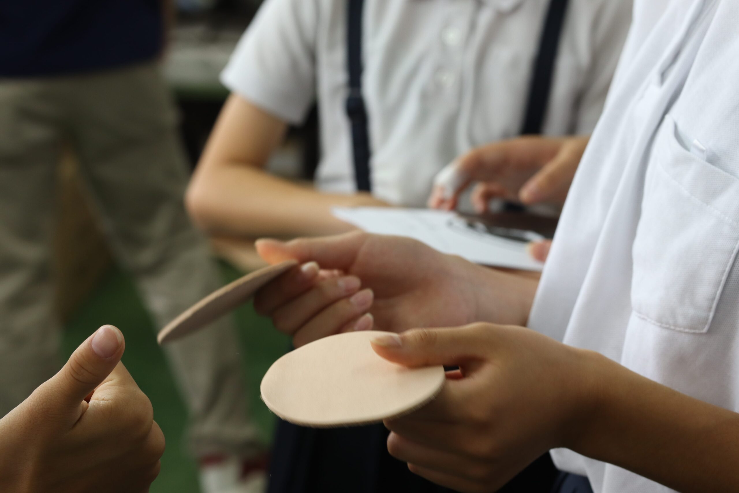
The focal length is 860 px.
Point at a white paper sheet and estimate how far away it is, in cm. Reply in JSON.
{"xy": [441, 235], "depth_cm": 69.8}
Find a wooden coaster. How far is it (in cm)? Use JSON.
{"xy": [345, 384], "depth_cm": 43.0}
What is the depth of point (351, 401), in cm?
41.7
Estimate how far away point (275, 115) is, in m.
1.004
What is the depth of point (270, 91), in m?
0.976
